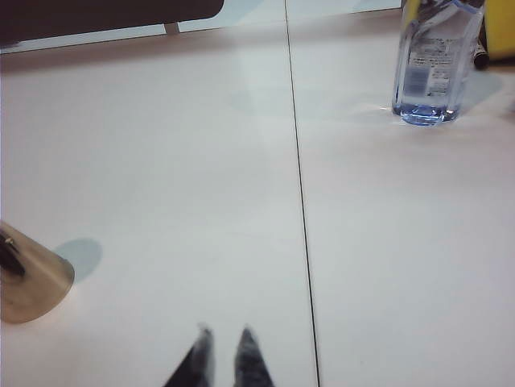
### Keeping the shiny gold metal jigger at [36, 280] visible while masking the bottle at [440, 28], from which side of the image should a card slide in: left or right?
right

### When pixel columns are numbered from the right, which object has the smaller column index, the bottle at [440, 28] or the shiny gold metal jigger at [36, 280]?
the bottle

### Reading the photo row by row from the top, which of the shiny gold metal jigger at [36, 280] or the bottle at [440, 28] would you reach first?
the bottle

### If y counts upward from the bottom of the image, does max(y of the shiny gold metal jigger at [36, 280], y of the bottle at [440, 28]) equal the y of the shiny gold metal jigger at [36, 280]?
no

